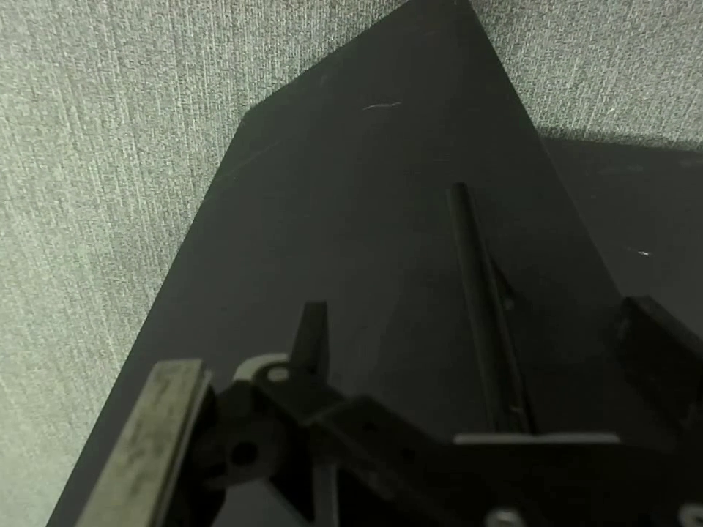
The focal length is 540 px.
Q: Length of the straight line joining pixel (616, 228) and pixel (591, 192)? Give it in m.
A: ~0.081 m
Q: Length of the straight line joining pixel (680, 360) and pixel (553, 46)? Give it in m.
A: ~0.677 m
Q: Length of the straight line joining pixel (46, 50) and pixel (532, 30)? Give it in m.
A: ~0.655 m
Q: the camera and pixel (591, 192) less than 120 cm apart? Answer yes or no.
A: Yes
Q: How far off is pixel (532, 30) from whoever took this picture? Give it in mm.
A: ~690 mm
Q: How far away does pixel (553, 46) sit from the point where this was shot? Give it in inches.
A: ~27.5 in
